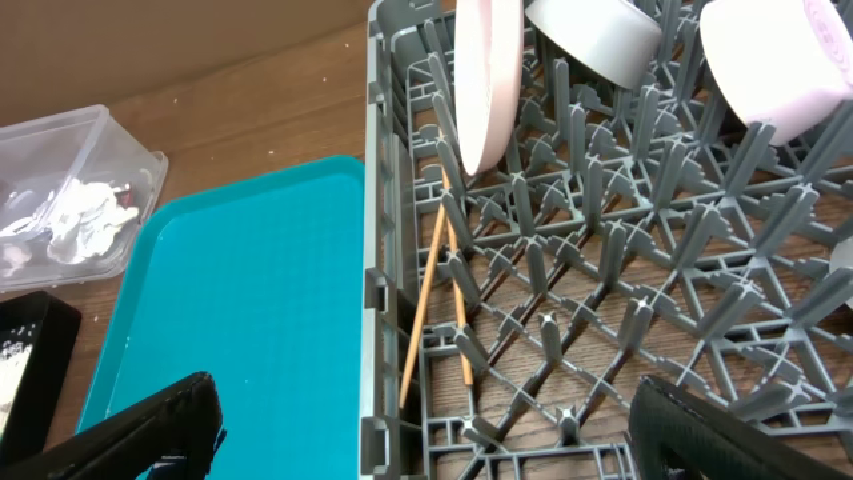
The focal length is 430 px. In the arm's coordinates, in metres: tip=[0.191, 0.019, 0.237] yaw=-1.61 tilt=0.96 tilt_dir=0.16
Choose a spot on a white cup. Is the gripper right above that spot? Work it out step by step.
White cup: pixel (777, 44)
Going straight down, the gripper lands at: (516, 451)
Gap right in the picture ≈ 0.196 m
Gap up in the picture ≈ 0.228 m
Picture right, in the arm's axes = (cos(yaw), sin(yaw)) = (cos(-1.61), sin(-1.61)) = (-0.039, -0.999)
Picture up, in the arm's axes = (-sin(yaw), cos(yaw)) = (0.999, -0.039)
Move = gap right × picture right + gap up × picture up = 0.196 × (-0.039, -0.999) + 0.228 × (0.999, -0.039) = (0.220, -0.205) m
Target = tip + move = (0.191, 0.019) + (0.220, -0.205) = (0.411, -0.186) m
Distance to move = √(0.220² + (-0.205)²) = 0.301 m
Lined up (within 0.02 m)? 0.301 ≥ 0.02, so no
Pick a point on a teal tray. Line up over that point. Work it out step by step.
Teal tray: pixel (237, 307)
Going straight down, the gripper lands at: (516, 451)
Gap right in the picture ≈ -0.267 m
Gap up in the picture ≈ 0.135 m
Picture right, in the arm's axes = (cos(yaw), sin(yaw)) = (cos(-1.61), sin(-1.61)) = (-0.039, -0.999)
Picture up, in the arm's axes = (-sin(yaw), cos(yaw)) = (0.999, -0.039)
Move = gap right × picture right + gap up × picture up = -0.267 × (-0.039, -0.999) + 0.135 × (0.999, -0.039) = (0.145, 0.261) m
Target = tip + move = (0.191, 0.019) + (0.145, 0.261) = (0.336, 0.280) m
Distance to move = √(0.145² + 0.261²) = 0.299 m
Lined up before moving (within 0.02 m)? 0.299 ≥ 0.02, so no
